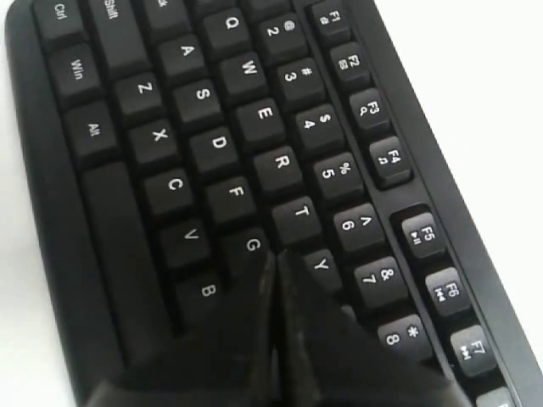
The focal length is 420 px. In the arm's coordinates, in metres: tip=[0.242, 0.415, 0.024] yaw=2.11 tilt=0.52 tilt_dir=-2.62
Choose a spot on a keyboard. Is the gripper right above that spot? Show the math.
Keyboard: at (200, 135)
Spot straight below the gripper: (273, 298)
Gap right in the picture ≈ -0.027 m
Gap up in the picture ≈ 0.056 m
Picture right, in the arm's axes = (cos(yaw), sin(yaw)) = (cos(2.11), sin(2.11)) = (-0.513, 0.858)
Picture up, in the arm's axes = (-sin(yaw), cos(yaw)) = (-0.858, -0.513)
Move = gap right · picture right + gap up · picture up = -0.027 · (-0.513, 0.858) + 0.056 · (-0.858, -0.513) = (-0.034, -0.052) m
Target = tip + move = (0.242, 0.415) + (-0.034, -0.052) = (0.208, 0.363) m
Distance to move = √((-0.034)² + (-0.052)²) = 0.062 m
Lined up (within 0.02 m)? 0.062 ≥ 0.02, so no
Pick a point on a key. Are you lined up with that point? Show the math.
Key: at (121, 47)
Spot straight below the gripper: (273, 298)
Gap right in the picture ≈ -0.057 m
Gap up in the picture ≈ 0.089 m
Picture right, in the arm's axes = (cos(yaw), sin(yaw)) = (cos(2.11), sin(2.11)) = (-0.513, 0.858)
Picture up, in the arm's axes = (-sin(yaw), cos(yaw)) = (-0.858, -0.513)
Move = gap right · picture right + gap up · picture up = -0.057 · (-0.513, 0.858) + 0.089 · (-0.858, -0.513) = (-0.047, -0.095) m
Target = tip + move = (0.242, 0.415) + (-0.047, -0.095) = (0.195, 0.320) m
Distance to move = √((-0.047)² + (-0.095)²) = 0.106 m
Lined up (within 0.02 m)? 0.106 ≥ 0.02, so no
